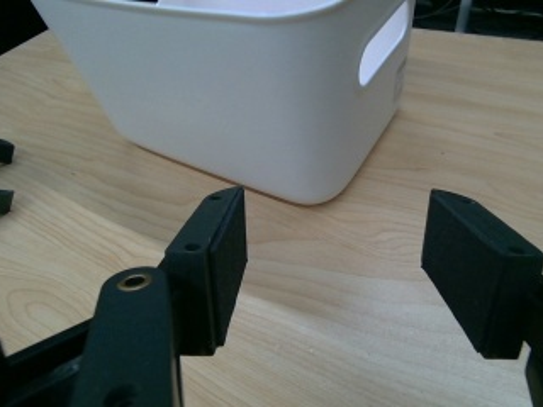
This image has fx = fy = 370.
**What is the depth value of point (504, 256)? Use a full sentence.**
The picture puts point (504, 256) at a depth of 0.068 metres.

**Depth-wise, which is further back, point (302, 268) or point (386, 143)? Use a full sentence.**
Checking point (302, 268) against point (386, 143), the farther from the camera turns out to be point (386, 143).

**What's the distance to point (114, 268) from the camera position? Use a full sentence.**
Relative to the camera, point (114, 268) sits at a depth of 0.278 metres.

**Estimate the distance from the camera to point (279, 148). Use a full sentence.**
The depth at point (279, 148) is 0.232 metres.

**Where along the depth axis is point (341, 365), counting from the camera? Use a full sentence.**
In camera coordinates, point (341, 365) has a depth of 0.202 metres.

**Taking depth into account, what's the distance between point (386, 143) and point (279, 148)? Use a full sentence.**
Taking depth into account, point (386, 143) and point (279, 148) are 0.126 metres apart.

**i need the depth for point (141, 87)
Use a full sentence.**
Looking through the camera, point (141, 87) is about 0.267 metres away.

